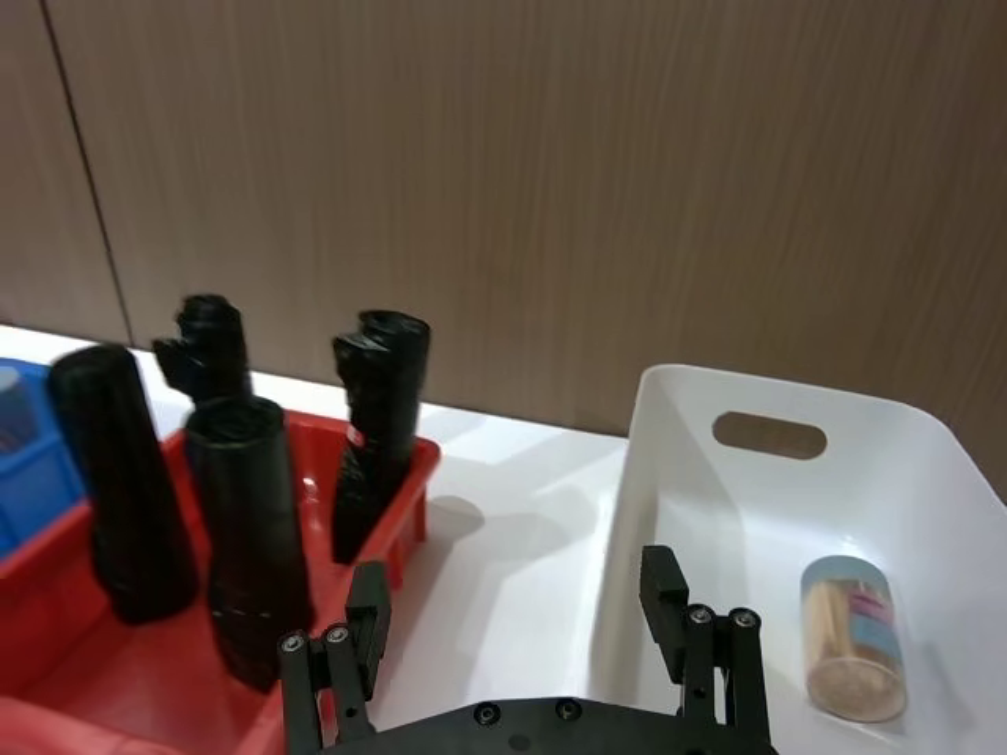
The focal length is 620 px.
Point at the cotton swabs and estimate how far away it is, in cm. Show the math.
Location: (850, 637)
Endpoints: (848, 558), (858, 721)
Size in the image = √((858 - 848)² + (721 - 558)²) = 163 px
Physical size ≈ 8.7 cm
Depth = focal length × physical size / size in the image = 620 × 8.7 / 163 = 33.1 cm
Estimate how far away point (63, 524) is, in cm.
33.7
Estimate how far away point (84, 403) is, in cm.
29.7
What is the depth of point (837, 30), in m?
0.400
